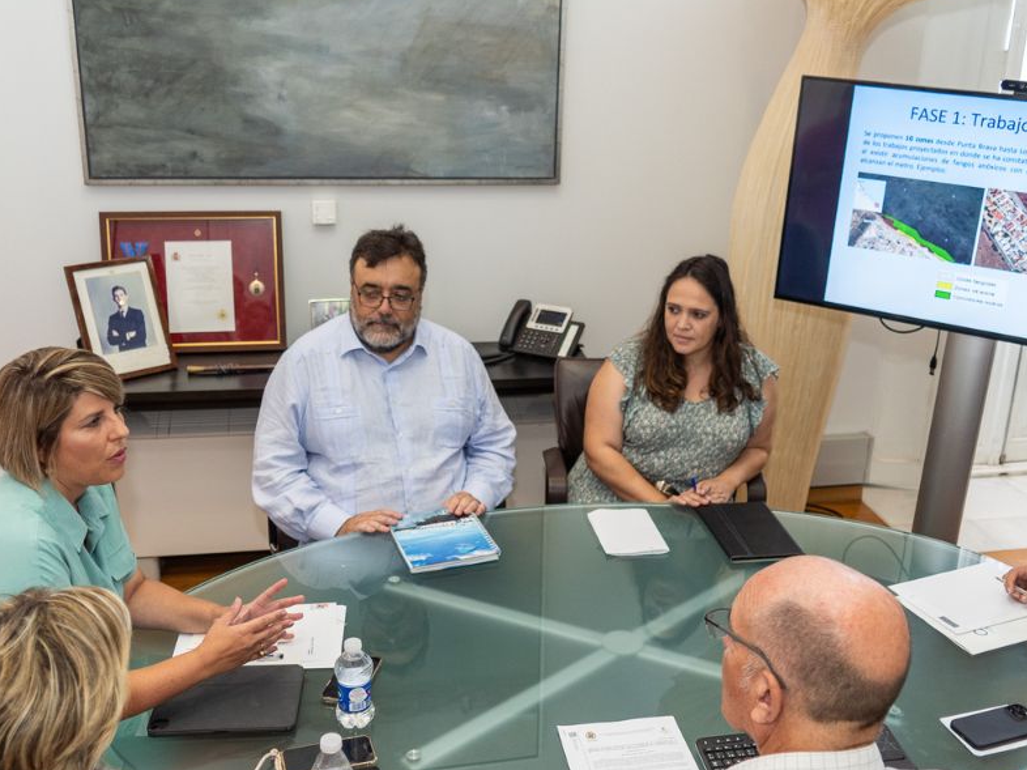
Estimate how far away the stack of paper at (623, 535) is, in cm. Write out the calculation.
Edge pixels: (587, 514), (668, 551)
Actual size parallel to the image plane ≈ 21.5 cm
Apparent size = sqrt((668 - 587)^2 + (551 - 514)^2) = 89 px
Focal length ≈ 1100 px
Depth = focal length * actual size / apparent size = 1100 * 21.5 / 89 = 265.7 cm
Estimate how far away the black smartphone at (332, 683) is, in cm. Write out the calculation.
Edge pixels: (321, 700), (381, 657)
Actual size parallel to the image plane ≈ 13.2 cm
Apparent size = sqrt((381 - 321)^2 + (700 - 657)^2) = 74 px
Depth = focal length * actual size / apparent size = 1100 * 13.2 / 74 = 196.2 cm
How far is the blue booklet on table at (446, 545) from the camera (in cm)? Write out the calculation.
Edge pixels: (399, 553), (492, 536)
Actual size parallel to the image plane ≈ 21.5 cm
Apparent size = sqrt((492 - 399)^2 + (553 - 536)^2) = 95 px
Depth = focal length * actual size / apparent size = 1100 * 21.5 / 95 = 248.9 cm
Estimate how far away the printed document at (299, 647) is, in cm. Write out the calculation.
Edge pixels: (177, 636), (344, 636)
Actual size parallel to the image plane ≈ 32.4 cm
Apparent size = 344 - 177 = 167 px
Depth = focal length * actual size / apparent size = 1100 * 32.4 / 167 = 213.4 cm
